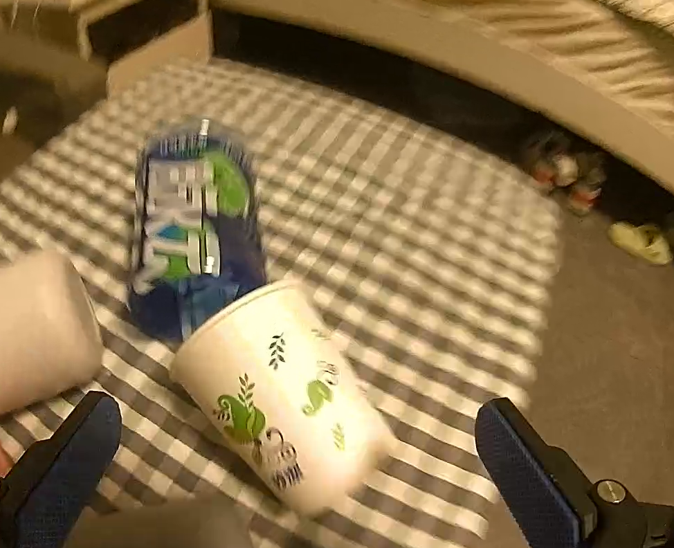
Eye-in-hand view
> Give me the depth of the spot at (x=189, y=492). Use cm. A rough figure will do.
17 centimeters.
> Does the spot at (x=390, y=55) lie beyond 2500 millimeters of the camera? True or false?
False.
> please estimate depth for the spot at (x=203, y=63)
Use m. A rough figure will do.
0.37 meters.
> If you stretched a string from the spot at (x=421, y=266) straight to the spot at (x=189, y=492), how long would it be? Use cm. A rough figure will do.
18 centimeters.
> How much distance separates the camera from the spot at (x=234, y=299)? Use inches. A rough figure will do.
7 inches.
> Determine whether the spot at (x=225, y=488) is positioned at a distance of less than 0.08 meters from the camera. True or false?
False.
